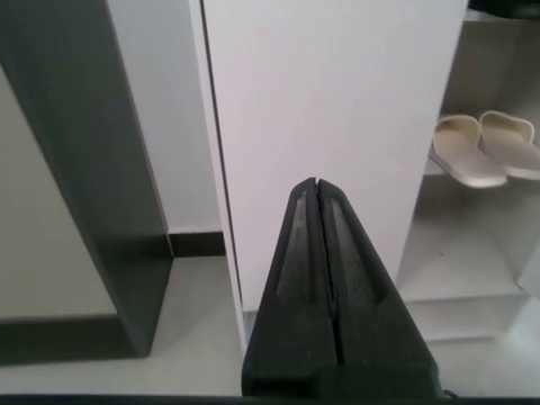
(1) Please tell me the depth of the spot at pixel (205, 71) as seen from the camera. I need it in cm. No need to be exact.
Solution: 37 cm.
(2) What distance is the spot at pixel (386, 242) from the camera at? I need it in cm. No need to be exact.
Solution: 52 cm.
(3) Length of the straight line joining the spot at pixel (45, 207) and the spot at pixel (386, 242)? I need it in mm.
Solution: 440 mm.
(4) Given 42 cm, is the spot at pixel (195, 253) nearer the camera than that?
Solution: No.
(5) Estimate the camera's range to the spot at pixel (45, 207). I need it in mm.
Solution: 463 mm.
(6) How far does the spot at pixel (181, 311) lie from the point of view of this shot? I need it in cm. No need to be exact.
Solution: 76 cm.
